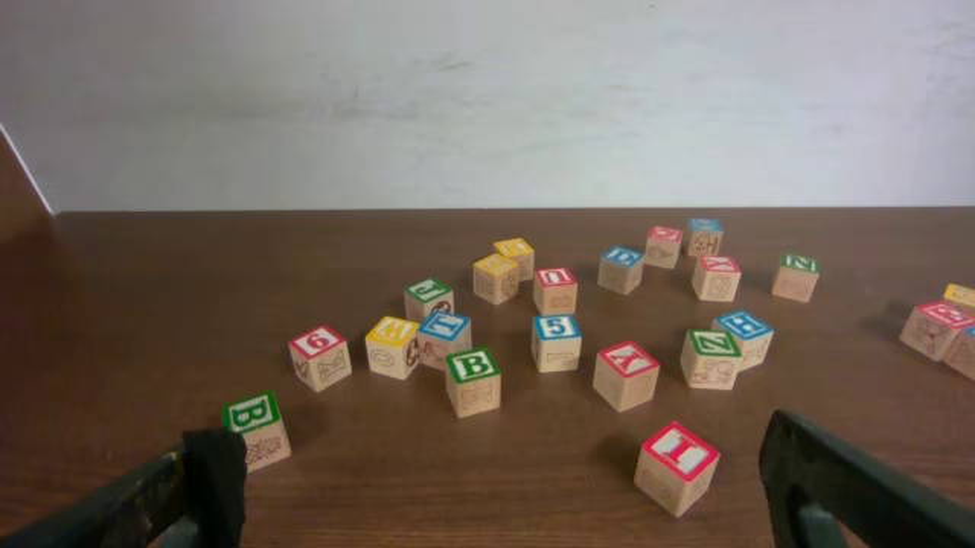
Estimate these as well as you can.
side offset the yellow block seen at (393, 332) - Left 0.067 meters
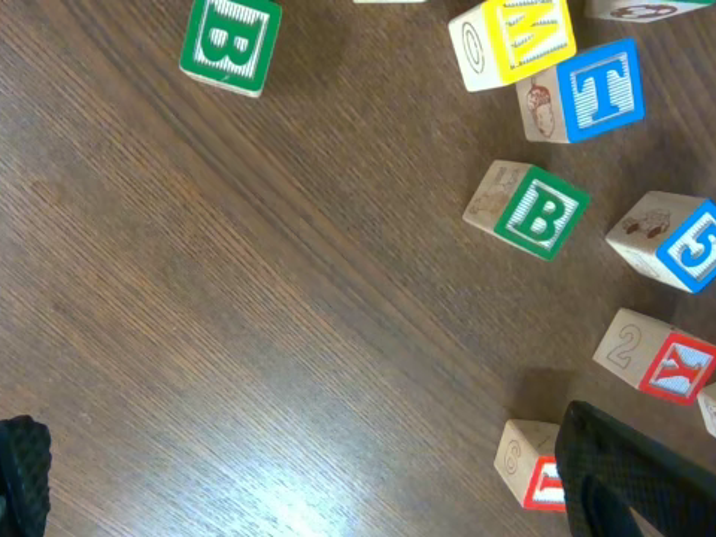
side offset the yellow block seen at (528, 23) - Right 0.087 meters
